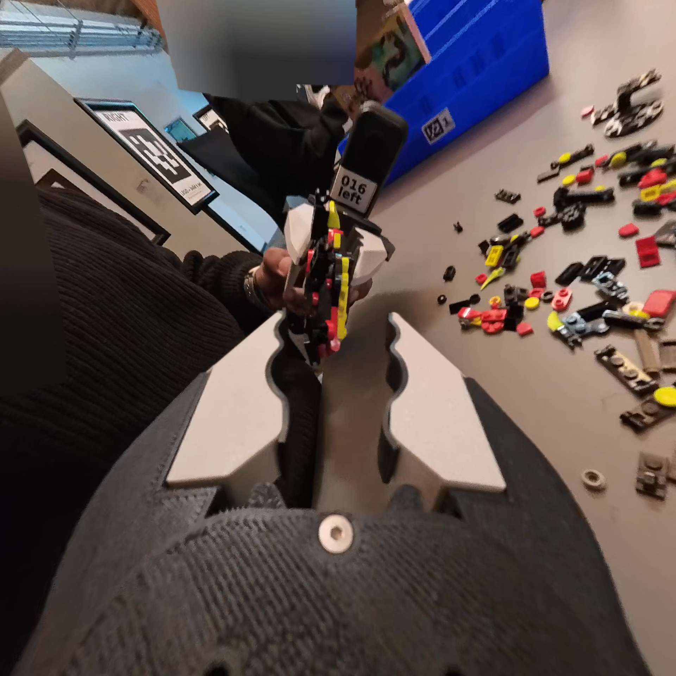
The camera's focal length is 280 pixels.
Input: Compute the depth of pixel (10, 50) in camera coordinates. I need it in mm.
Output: Estimated at 2601 mm.
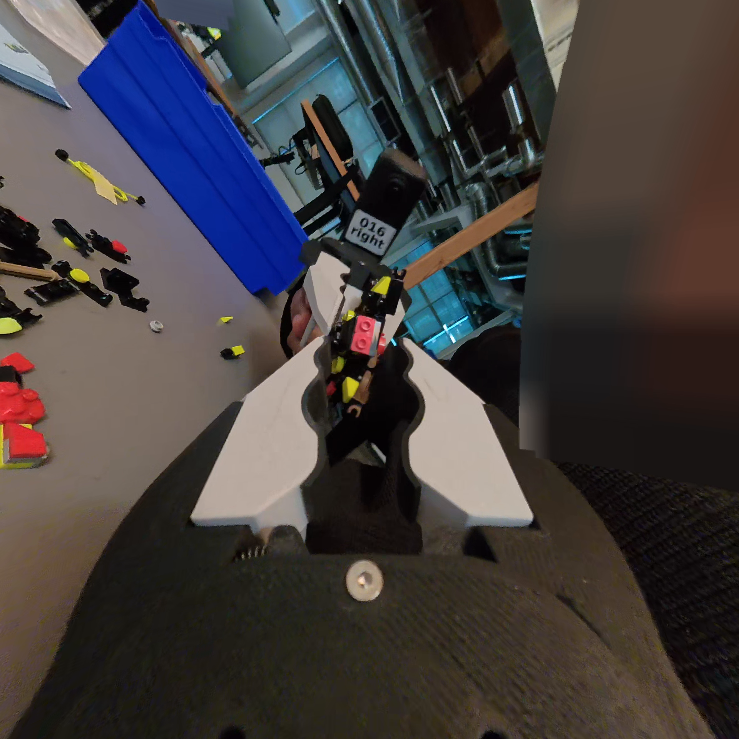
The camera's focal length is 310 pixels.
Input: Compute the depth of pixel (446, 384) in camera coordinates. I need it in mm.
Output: Estimated at 101 mm.
